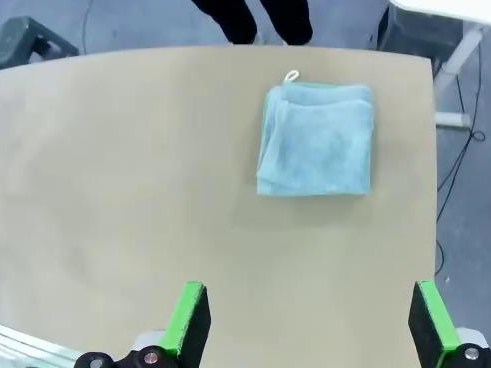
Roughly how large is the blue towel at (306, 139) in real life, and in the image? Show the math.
True span ≈ 17.5 cm
Endpoints: (262, 138), (370, 142)
Span in the image = sqrt((370 - 262)^2 + (142 - 138)^2) = 108 px
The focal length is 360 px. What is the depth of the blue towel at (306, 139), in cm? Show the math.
Distance = focal length * true span / span in the image = 360 * 17.5 / 108 = 58.3 cm
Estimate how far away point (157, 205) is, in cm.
59.2
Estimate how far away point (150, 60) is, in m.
0.637
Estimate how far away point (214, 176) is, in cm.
59.7
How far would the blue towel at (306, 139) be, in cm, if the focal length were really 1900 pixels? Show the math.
Distance = focal length * true span / span in the image = 1900 * 17.5 / 108 = 307.9 cm
